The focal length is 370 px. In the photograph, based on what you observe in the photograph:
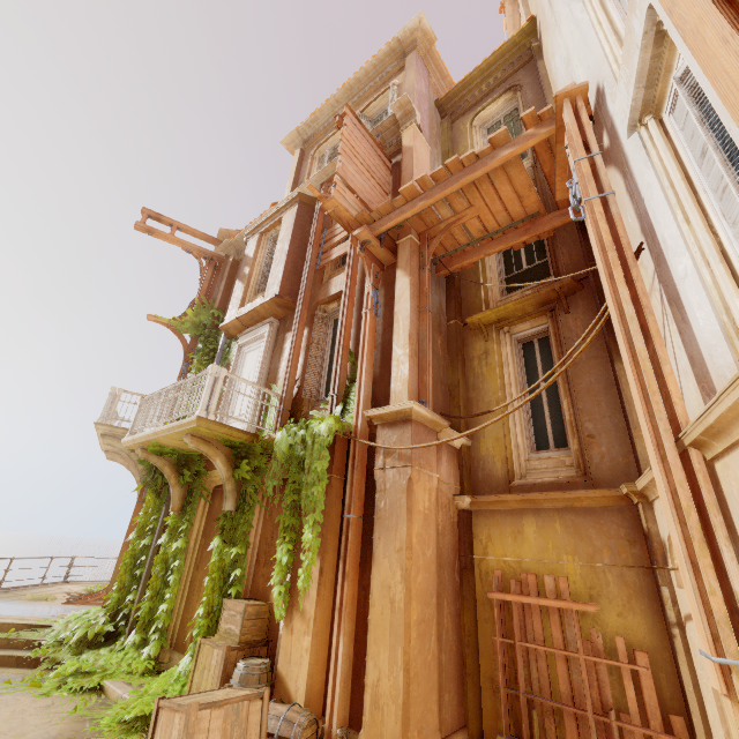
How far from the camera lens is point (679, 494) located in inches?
111

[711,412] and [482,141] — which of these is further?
[482,141]

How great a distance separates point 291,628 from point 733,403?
608cm

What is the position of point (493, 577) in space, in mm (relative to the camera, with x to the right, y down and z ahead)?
(1884, 3164, 5609)

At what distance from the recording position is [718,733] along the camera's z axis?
3.54 m

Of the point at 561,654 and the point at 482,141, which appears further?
the point at 482,141

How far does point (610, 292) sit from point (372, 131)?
351 inches

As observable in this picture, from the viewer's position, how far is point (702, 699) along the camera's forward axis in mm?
3754

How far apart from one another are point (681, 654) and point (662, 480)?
2.62 m

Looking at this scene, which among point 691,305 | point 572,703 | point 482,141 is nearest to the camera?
point 691,305

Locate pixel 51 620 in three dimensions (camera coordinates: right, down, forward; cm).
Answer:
(-755, 596, 877)

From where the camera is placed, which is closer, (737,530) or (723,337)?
(737,530)

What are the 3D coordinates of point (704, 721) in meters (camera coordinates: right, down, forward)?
(3.35, 3.51, 3.69)

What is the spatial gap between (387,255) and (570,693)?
7.64 meters

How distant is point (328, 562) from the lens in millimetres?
5828

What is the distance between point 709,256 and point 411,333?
4129mm

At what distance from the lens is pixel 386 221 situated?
24.4 feet

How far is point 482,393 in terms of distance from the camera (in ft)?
24.4

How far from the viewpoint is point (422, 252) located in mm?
7660

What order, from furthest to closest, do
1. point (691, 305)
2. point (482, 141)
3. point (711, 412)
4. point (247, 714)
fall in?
point (482, 141), point (247, 714), point (691, 305), point (711, 412)

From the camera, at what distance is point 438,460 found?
6.34 metres

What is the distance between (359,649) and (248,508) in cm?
341

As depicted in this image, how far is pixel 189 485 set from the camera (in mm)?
9117
